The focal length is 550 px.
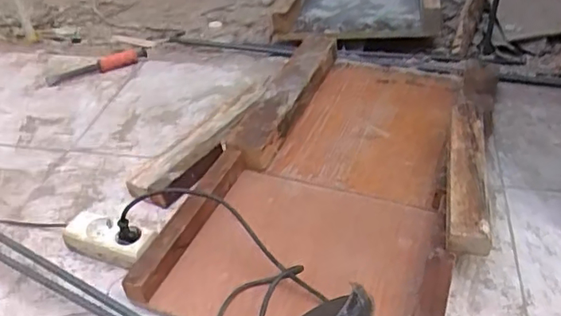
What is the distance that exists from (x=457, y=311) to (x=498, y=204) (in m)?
0.239

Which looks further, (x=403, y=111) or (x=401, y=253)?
(x=403, y=111)

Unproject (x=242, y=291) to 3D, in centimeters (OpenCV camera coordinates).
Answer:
(-5.2, 18.3, 74.9)

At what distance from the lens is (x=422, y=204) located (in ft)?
2.862

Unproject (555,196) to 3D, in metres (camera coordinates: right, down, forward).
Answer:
(0.440, 0.061, 0.875)

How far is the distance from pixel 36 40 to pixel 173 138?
0.872m

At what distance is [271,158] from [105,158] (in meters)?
0.334

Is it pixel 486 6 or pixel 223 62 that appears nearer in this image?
pixel 223 62

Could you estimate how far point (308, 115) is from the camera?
1081mm

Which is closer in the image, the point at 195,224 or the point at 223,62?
the point at 195,224

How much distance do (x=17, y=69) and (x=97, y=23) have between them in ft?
1.780

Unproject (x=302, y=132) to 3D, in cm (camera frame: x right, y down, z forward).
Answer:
(4.2, -4.8, 103.7)

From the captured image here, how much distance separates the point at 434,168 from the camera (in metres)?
0.913

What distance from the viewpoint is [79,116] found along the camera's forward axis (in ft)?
3.621

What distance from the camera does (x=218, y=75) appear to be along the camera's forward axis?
1.267m

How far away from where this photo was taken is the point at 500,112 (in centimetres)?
107.6

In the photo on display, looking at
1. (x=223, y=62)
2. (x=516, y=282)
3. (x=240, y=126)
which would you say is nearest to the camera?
(x=516, y=282)

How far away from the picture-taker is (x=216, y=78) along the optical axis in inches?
49.43

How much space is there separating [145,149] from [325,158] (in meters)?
0.370

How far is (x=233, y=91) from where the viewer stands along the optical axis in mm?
1207

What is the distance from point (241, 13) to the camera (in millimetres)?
1680

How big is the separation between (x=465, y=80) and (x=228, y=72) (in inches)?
20.94

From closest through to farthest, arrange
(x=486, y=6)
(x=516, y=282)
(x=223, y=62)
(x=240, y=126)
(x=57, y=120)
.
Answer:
(x=516, y=282), (x=240, y=126), (x=57, y=120), (x=223, y=62), (x=486, y=6)
